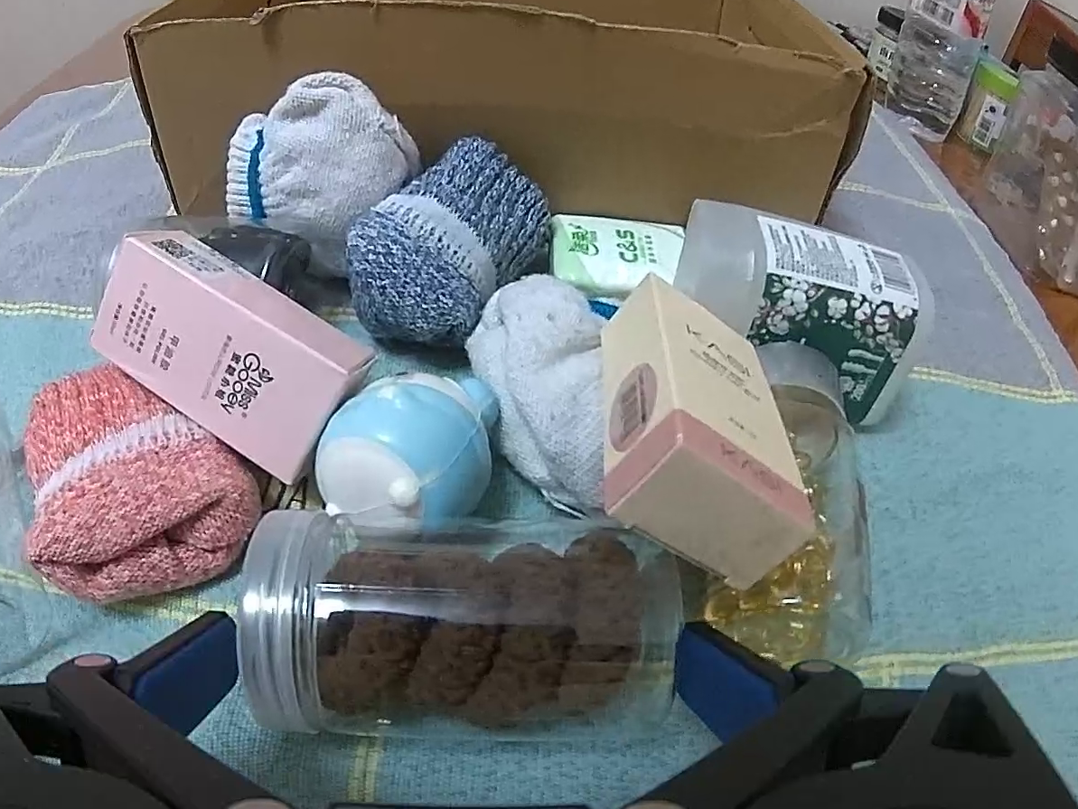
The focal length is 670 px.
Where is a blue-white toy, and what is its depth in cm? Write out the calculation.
Pixel: (401, 454)
Edges: (319, 444), (492, 455)
Apparent size = sqrt((492 - 319)^2 + (455 - 444)^2) = 173 px
Real size ≈ 4.5 cm
Distance = focal length * real size / apparent size = 670 * 4.5 / 173 = 17.4 cm
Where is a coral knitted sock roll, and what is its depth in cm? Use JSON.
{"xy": [139, 485], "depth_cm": 16.6}
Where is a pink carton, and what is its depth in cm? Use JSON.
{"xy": [229, 350], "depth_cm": 17.2}
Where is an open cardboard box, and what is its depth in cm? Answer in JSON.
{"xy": [501, 74], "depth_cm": 21.0}
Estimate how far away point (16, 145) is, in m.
0.39
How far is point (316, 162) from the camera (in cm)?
21.0
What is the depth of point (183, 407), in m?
0.18
